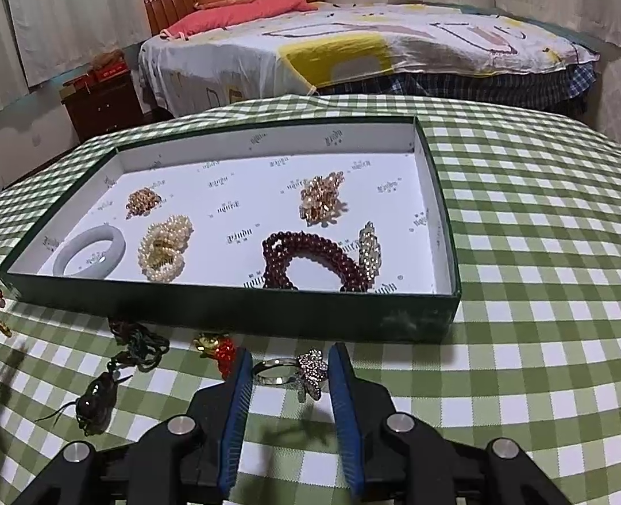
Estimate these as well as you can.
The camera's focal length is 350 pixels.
measured depth of the point at (500, 382) ... 6 inches
the point at (2, 349) distance from viewpoint ... 7 inches
distance between the point at (2, 349) and the point at (146, 60) ... 83 inches
camera-to-point at (146, 60) distance ... 68 inches
camera depth of the point at (160, 164) ... 14 inches
